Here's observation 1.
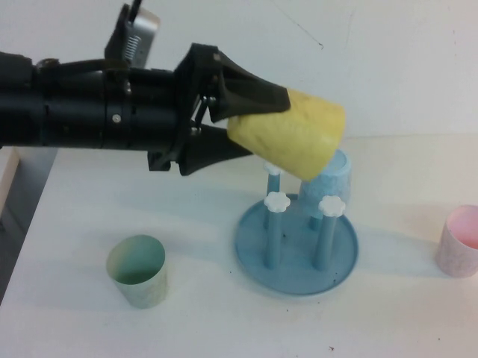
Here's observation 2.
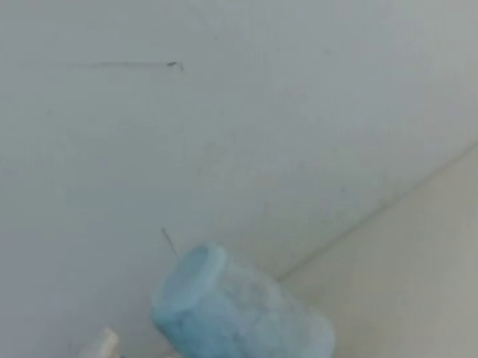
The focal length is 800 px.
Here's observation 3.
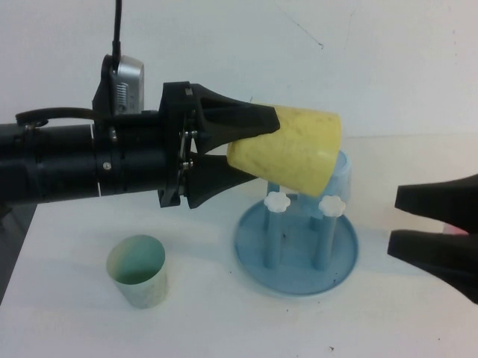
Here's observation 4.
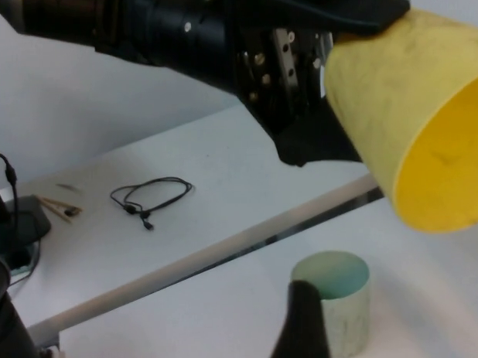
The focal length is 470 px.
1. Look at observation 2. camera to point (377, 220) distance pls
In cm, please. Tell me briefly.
About 64.4 cm.
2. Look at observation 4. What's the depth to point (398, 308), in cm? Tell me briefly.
That's 53.6 cm.
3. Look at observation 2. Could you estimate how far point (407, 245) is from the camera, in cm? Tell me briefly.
The depth is 58.6 cm.
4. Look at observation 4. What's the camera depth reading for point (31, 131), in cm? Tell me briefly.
Point (31, 131) sits about 118.4 cm away.
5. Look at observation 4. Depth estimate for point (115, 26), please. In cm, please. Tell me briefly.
It's 35.1 cm away.
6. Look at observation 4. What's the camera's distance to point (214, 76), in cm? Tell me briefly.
Around 27.6 cm.
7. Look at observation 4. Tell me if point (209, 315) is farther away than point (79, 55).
No
